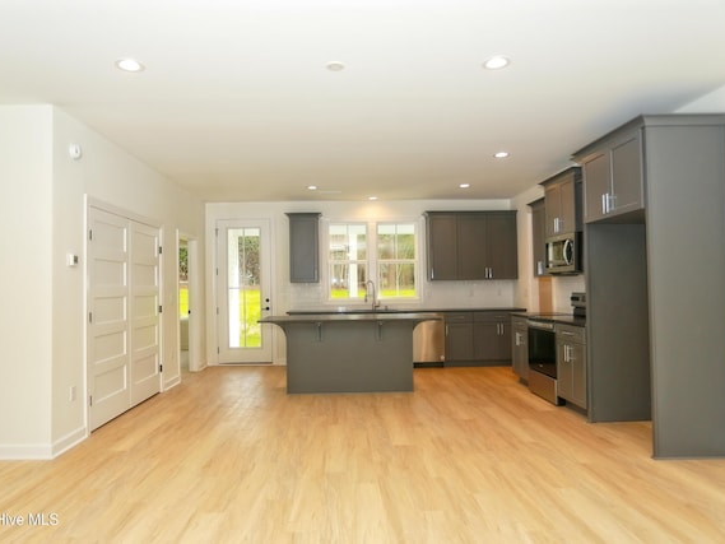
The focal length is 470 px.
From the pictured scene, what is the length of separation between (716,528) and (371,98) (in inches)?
130

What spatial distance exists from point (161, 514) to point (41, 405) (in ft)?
5.14

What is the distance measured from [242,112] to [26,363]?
8.27ft

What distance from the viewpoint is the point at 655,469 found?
3208 mm

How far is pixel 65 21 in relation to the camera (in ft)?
7.75

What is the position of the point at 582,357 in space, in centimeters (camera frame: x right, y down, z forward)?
(204, 79, 435)

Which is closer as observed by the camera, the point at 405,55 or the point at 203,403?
the point at 405,55

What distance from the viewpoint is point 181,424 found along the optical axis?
169 inches

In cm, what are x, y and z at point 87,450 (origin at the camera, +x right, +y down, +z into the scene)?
(-217, 140, 361)

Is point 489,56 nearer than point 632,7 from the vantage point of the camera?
No

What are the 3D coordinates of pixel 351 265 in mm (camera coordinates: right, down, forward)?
(-192, -104, 7650)

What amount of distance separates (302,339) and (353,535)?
3179 millimetres

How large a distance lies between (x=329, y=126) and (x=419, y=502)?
2999mm

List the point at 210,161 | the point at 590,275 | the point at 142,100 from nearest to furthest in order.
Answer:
the point at 142,100 → the point at 590,275 → the point at 210,161

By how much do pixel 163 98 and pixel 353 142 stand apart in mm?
1776

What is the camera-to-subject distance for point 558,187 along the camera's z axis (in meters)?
5.20

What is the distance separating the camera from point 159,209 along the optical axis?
5.55 meters

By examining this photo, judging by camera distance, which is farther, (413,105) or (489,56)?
(413,105)

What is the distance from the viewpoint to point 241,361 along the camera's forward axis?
295 inches

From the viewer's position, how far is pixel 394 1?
90.5 inches

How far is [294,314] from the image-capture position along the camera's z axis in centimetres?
692

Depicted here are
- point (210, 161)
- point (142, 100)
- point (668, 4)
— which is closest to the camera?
point (668, 4)

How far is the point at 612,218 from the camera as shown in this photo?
12.9 ft
